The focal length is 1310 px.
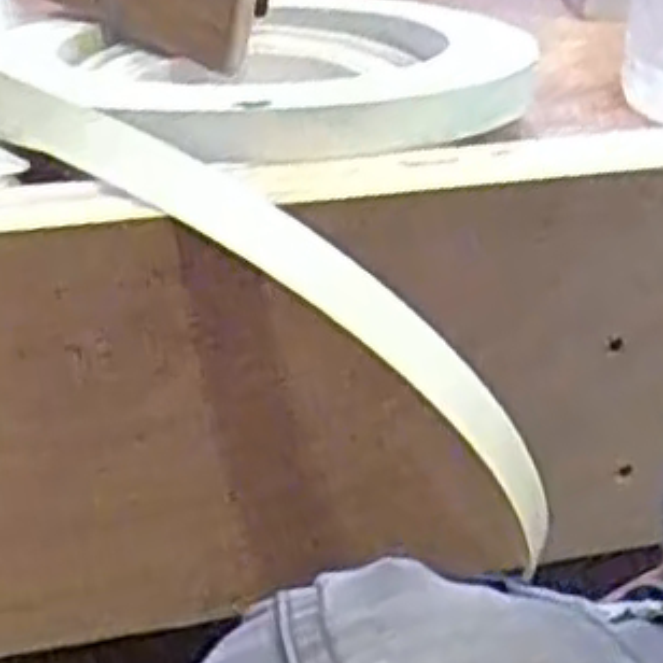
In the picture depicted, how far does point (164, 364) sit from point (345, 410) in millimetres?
82

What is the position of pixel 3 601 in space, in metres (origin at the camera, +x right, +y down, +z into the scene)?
(-0.137, 0.112, 0.549)

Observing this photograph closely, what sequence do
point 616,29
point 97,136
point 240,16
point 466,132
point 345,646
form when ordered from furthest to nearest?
point 616,29 → point 240,16 → point 466,132 → point 97,136 → point 345,646

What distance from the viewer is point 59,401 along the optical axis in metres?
0.506

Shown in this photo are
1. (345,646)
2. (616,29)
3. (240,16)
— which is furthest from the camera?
(616,29)

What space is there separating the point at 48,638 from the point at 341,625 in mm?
326

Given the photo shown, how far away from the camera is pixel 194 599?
578 mm

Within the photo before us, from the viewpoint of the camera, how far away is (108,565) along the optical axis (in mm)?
556

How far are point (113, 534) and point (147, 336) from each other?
3.85 inches

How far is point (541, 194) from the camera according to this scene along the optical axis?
521mm

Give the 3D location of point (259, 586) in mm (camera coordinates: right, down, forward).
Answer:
(-32, 111, 583)

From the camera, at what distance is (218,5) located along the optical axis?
63.4 centimetres

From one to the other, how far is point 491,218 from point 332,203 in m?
0.067

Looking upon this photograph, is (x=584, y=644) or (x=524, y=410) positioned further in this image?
(x=524, y=410)

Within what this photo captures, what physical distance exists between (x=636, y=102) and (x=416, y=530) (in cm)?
24.9

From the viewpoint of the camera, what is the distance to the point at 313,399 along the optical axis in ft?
1.772

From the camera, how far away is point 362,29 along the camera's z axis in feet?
2.284

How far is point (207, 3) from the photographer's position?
2.081ft

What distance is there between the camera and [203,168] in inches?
19.18

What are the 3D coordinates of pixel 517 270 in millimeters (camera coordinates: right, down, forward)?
(76, -25, 540)

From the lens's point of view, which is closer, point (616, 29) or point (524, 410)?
point (524, 410)

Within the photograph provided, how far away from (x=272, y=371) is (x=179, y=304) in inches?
2.08

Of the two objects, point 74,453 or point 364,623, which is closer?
point 364,623
